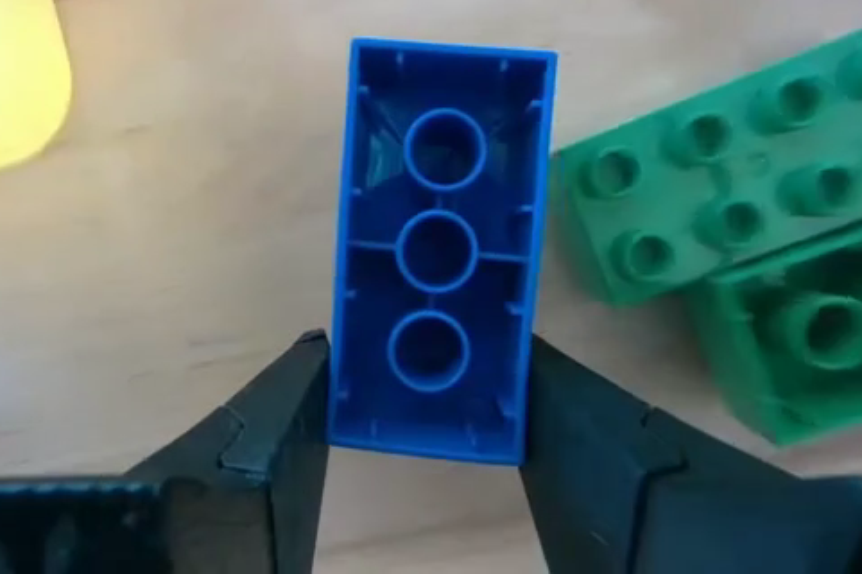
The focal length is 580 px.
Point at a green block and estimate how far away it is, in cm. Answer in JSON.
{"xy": [787, 153], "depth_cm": 10.0}
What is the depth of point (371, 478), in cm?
13.4
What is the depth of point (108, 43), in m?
0.136
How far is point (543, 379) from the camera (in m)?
0.085
